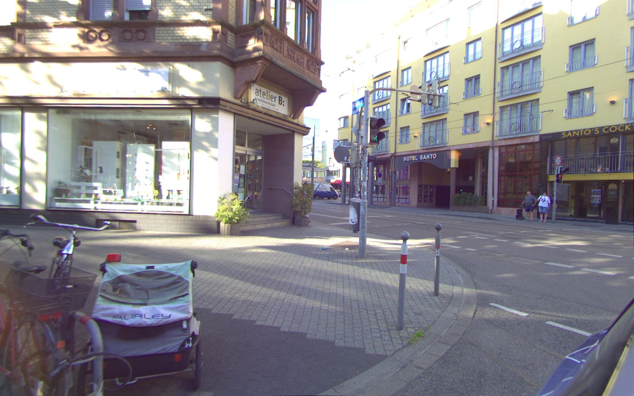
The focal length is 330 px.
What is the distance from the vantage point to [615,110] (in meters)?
18.0

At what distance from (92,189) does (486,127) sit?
2489cm

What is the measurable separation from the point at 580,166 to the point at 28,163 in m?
26.0

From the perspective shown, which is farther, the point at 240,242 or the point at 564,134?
the point at 564,134

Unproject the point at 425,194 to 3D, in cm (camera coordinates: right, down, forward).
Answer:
(1175, 8, 3429)

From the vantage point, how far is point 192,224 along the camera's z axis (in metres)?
8.67

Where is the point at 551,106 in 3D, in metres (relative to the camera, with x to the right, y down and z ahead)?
(15.06, -5.34, 20.70)

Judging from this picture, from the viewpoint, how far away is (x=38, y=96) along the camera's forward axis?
346 inches

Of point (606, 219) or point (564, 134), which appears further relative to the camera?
point (564, 134)

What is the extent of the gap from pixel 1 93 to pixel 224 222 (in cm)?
725

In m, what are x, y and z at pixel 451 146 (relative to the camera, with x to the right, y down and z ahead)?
(11.46, -3.80, 26.99)

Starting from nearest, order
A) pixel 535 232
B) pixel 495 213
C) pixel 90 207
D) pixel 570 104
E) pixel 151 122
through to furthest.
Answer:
pixel 90 207, pixel 151 122, pixel 535 232, pixel 570 104, pixel 495 213

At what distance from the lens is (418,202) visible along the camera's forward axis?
111 feet

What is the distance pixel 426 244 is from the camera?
9308 mm

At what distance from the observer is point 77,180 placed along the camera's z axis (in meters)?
10.1

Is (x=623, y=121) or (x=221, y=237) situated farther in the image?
(x=623, y=121)

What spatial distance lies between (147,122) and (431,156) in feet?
79.8

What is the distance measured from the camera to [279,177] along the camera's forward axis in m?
11.9

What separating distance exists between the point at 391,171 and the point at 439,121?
6.85 metres

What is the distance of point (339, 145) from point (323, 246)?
14.9 feet

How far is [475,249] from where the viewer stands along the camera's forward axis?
27.9 ft

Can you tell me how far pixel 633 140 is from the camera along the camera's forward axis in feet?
58.1

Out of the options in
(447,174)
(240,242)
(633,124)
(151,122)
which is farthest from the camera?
(447,174)
